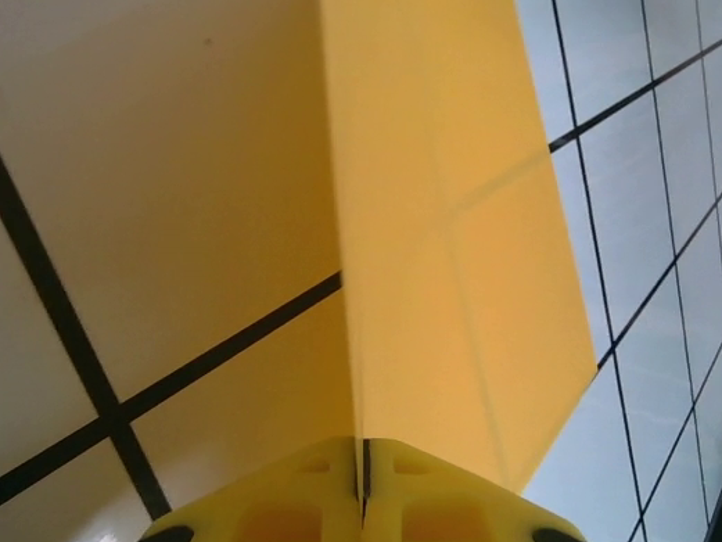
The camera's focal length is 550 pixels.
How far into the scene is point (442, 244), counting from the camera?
Close to 6.3 inches.
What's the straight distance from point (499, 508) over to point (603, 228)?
Around 8.0 inches, point to point.
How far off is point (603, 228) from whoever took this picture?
I'd say 9.5 inches.
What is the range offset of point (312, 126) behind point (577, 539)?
About 2.5 inches.
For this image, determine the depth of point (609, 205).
It's roughly 9.7 inches from the lens.
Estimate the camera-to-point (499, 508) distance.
2.7 inches or so.
